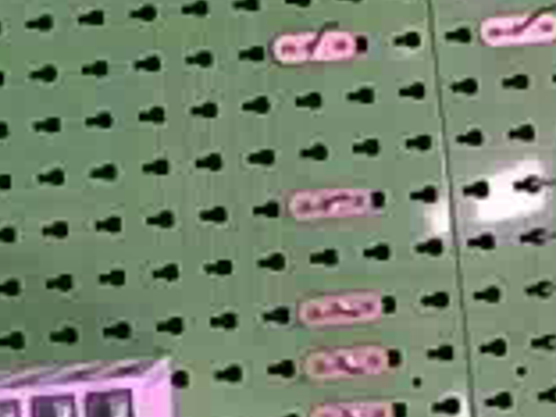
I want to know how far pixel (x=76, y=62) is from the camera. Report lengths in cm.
around 73.4 centimeters

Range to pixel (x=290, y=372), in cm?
around 73.1 centimeters

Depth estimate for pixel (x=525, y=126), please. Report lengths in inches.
around 28.9 inches

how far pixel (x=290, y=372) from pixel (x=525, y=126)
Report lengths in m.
around 0.325 meters

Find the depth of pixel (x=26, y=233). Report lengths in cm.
around 72.1 centimeters

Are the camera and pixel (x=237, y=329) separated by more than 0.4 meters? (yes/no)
yes

